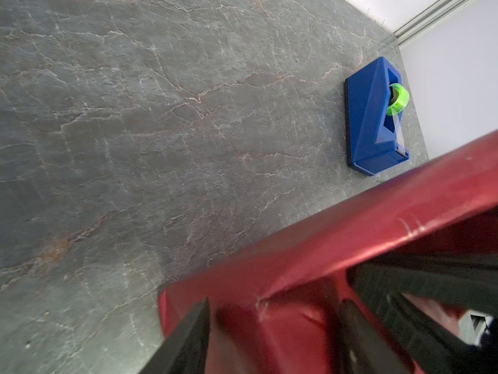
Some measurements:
> side-to-side offset of the green roll from fingertips
No need to be exact.
For the green roll: 192 mm right.
> Let me know the depth of the green roll. No need to be exact.
335 mm.
> Up or down from the gripper's aim in the wrist cam: how far to the green roll? No need to be exact.
Just 35 mm up.
